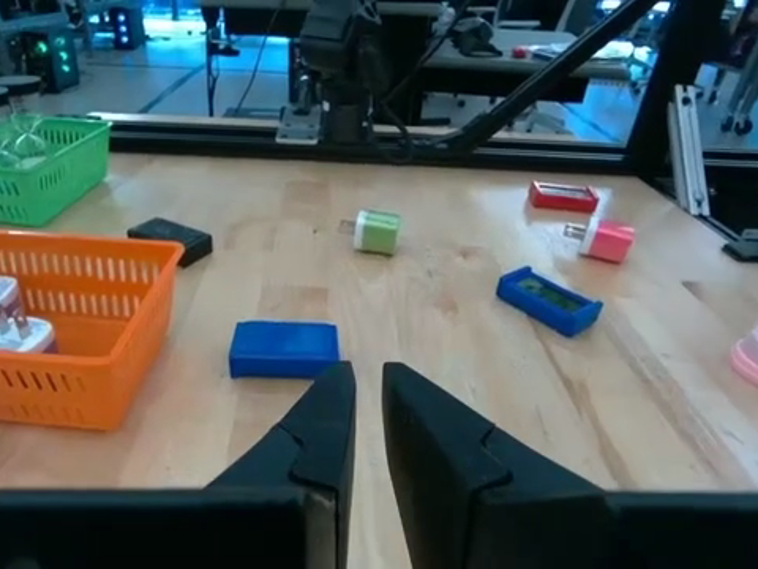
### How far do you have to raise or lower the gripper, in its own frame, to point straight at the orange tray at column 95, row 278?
The gripper should go 1.8 inches down.

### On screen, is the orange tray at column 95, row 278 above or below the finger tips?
In the picture, the orange tray at column 95, row 278 is above the finger tips.

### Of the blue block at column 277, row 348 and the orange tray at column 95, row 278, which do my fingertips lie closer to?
Should be the blue block.

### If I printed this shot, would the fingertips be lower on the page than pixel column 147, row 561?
No.

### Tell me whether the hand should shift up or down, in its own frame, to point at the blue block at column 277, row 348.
Shift down.

